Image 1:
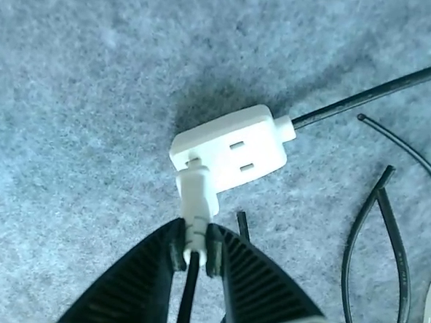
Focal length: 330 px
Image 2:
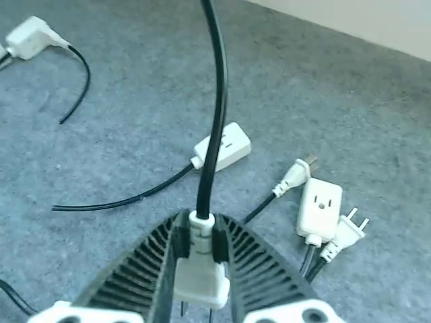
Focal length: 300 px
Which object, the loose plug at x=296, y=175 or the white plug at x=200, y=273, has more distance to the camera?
loose plug
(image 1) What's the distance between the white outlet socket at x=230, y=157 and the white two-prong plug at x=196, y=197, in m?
0.026
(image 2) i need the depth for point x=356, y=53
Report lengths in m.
0.371
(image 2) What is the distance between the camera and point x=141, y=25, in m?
0.397
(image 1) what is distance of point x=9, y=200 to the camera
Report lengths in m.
0.179
